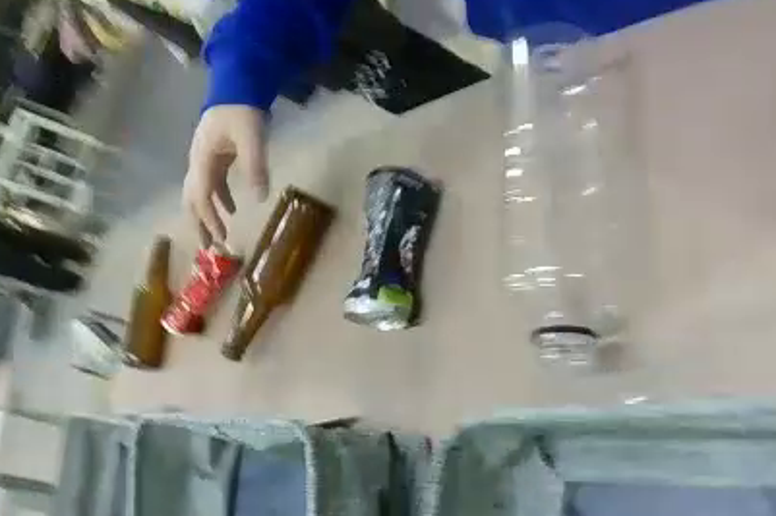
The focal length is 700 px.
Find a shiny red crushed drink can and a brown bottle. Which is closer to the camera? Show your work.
Shiny red crushed drink can: at (217, 265), depth ≈ 80.2 cm
Brown bottle: at (295, 230), depth ≈ 67.3 cm
Depths: 67.3 < 80.2
Answer: brown bottle
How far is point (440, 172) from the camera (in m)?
0.589
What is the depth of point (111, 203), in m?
4.344
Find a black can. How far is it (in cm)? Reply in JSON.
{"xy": [401, 198], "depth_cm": 55.3}
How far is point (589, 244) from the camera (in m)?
0.397
